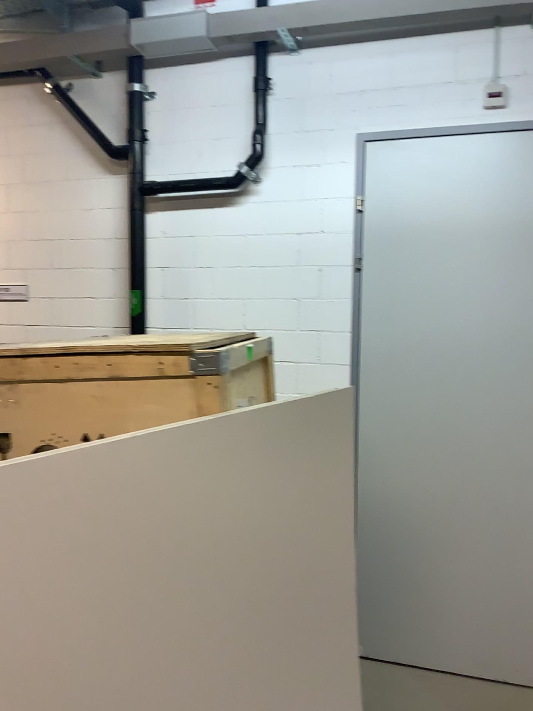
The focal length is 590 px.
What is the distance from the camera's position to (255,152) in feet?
8.93

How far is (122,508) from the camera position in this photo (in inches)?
36.7

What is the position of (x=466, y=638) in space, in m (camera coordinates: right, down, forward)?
(0.87, 1.26, 2.55)

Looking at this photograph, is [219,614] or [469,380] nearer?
[219,614]

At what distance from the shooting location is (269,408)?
1234 millimetres

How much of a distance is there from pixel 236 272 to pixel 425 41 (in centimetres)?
127

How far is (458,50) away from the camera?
96.3 inches

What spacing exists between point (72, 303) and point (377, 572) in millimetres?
1978

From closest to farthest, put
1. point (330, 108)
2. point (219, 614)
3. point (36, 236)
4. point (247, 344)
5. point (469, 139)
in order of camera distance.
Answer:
1. point (219, 614)
2. point (247, 344)
3. point (469, 139)
4. point (330, 108)
5. point (36, 236)

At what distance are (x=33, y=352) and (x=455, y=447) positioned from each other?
1866 mm

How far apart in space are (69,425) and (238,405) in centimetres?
36

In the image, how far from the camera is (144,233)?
9.50 ft

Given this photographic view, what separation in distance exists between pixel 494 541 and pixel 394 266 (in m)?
1.24

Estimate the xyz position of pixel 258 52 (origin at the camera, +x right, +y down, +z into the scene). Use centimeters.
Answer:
(-3, -134, 268)

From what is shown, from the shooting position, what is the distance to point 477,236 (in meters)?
2.44

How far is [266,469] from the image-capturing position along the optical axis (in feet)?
4.07

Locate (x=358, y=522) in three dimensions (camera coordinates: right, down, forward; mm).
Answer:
(418, 785, 2658)

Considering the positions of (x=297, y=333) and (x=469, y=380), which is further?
(x=297, y=333)

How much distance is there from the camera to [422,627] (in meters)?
2.60

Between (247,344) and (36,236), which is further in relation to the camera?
(36,236)

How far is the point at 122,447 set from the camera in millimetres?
928

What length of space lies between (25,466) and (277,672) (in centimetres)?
80

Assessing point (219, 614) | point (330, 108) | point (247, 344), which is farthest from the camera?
point (330, 108)
